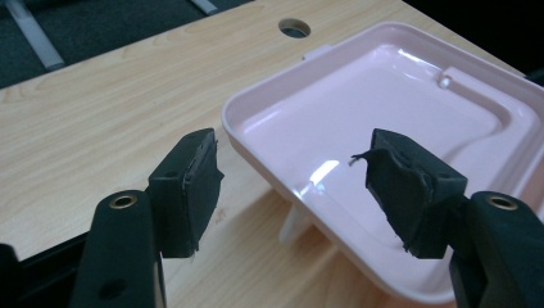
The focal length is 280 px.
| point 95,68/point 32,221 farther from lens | point 95,68 |
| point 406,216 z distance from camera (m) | 0.083 |
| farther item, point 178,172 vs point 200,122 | point 200,122 |
